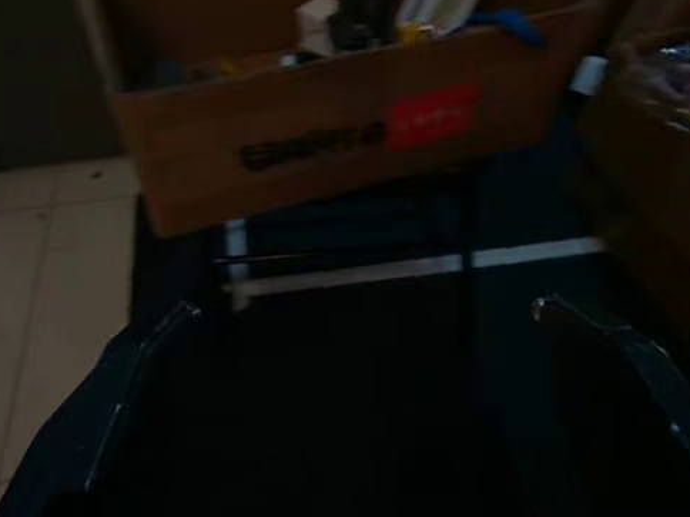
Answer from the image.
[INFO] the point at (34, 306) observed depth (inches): 41
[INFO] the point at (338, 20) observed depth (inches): 26
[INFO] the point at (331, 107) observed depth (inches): 21
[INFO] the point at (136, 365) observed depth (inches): 3
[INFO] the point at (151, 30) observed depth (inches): 28
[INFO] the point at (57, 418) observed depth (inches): 3
